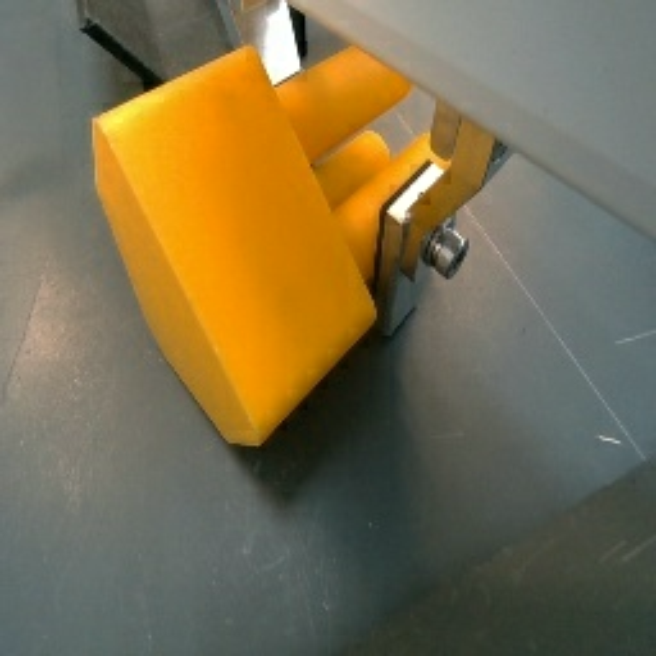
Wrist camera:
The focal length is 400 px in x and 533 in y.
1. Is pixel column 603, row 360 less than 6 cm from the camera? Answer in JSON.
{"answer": false}
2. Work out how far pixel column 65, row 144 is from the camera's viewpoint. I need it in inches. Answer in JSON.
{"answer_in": 7.7}
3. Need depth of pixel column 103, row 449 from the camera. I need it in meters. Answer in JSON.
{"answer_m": 0.123}
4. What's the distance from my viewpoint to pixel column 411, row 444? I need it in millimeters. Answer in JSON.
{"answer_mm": 121}
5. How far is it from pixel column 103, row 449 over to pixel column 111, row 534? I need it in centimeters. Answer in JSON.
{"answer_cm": 2.1}
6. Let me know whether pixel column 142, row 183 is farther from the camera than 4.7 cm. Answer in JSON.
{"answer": true}
